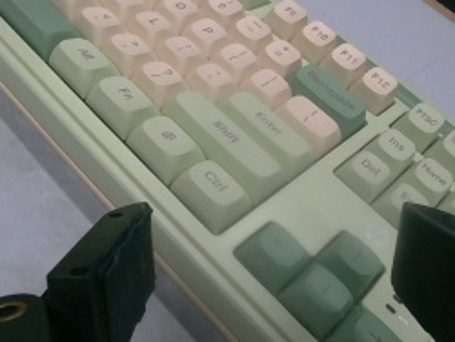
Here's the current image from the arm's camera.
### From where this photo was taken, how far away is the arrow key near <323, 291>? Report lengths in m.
I'd say 0.117 m.

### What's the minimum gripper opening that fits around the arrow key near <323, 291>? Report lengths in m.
Close to 0.017 m.

